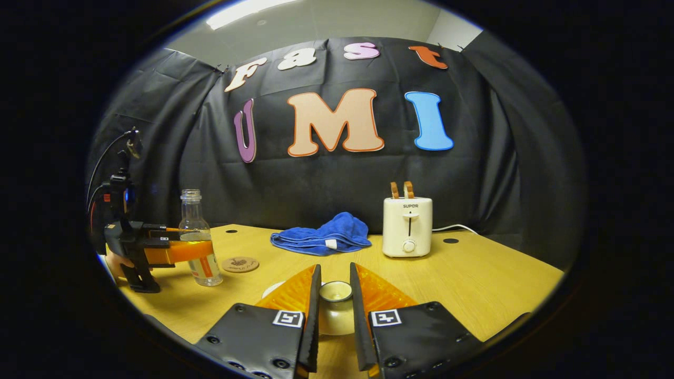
Where in the image can you see the crumpled blue cloth? It may not be in the frame, in which case answer "skip".
column 321, row 239

Please estimate how far pixel column 344, row 124 lies from the toaster seen at column 407, row 227. Answer in cm. No need to be exact. It may not be in the frame, in which case answer "skip".
50 cm

